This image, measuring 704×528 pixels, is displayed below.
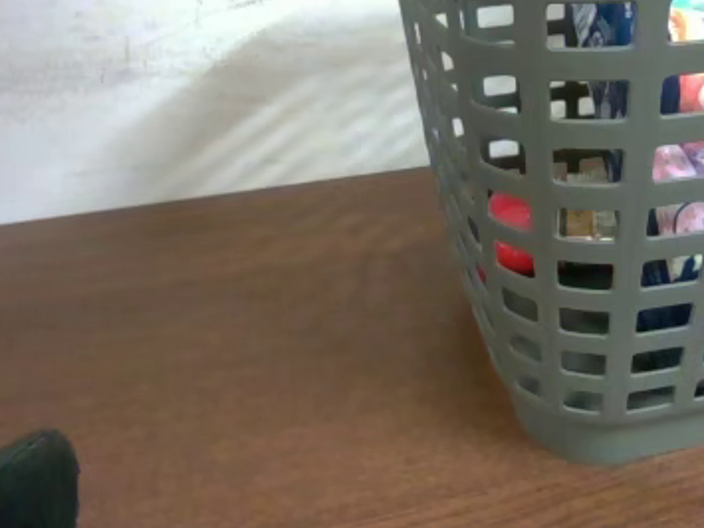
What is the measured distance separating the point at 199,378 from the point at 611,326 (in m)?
0.257

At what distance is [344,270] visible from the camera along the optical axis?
1.582 ft

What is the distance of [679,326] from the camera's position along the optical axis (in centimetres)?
23.4

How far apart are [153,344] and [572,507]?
0.280 metres

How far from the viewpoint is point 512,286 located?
248 millimetres

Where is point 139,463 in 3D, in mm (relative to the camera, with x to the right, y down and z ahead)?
(-105, 101, 352)

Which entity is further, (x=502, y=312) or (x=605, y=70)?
(x=502, y=312)

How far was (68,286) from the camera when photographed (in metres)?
0.522

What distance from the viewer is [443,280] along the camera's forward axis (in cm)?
45.2

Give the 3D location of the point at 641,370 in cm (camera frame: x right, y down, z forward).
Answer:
(11.9, 4.4, 25.2)

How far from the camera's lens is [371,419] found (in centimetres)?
35.0

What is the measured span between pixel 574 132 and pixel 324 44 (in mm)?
418

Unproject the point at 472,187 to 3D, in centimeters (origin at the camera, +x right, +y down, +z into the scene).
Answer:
(4.5, -2.8, 23.5)

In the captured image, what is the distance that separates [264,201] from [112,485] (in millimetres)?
521

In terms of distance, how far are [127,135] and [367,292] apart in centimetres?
28.9

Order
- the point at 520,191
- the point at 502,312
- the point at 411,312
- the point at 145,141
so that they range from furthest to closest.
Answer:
1. the point at 145,141
2. the point at 411,312
3. the point at 502,312
4. the point at 520,191

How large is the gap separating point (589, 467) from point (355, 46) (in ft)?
1.346

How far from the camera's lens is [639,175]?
0.625 ft

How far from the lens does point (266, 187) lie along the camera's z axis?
0.633 metres

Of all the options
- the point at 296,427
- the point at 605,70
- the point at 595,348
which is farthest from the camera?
the point at 296,427

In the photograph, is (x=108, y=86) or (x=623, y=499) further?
(x=108, y=86)

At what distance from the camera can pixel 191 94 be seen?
1.926 feet

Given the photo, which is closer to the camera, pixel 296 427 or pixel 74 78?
pixel 296 427
